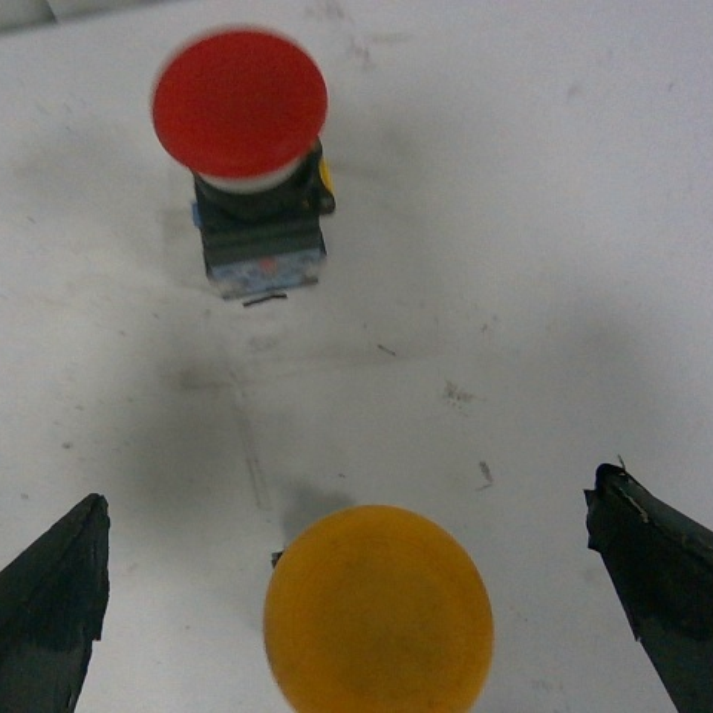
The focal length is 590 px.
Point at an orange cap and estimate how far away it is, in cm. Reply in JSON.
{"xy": [381, 606], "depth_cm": 9.6}
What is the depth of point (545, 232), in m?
0.20
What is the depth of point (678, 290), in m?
0.19
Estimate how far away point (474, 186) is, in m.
0.20
